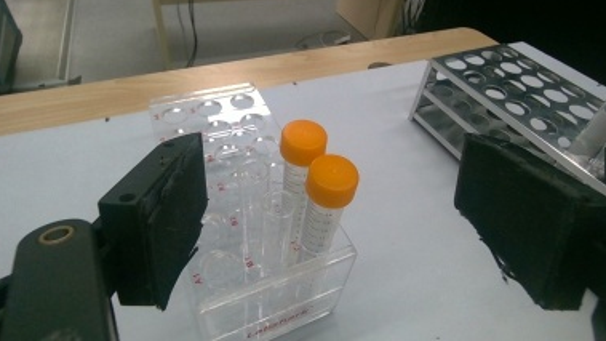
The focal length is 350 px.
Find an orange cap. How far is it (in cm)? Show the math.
Position in the image: (331, 180)
Edges: (323, 205), (340, 156)
Size in the image = sqrt((340 - 323)^2 + (205 - 156)^2) = 52 px
Actual size: about 2.1 cm
Depth = focal length * actual size / size in the image = 350 * 2.1 / 52 = 14.1 cm
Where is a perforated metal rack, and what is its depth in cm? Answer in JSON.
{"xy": [491, 93], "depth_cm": 28.7}
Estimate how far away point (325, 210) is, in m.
0.14
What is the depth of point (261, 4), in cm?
230.4
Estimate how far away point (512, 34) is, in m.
1.17
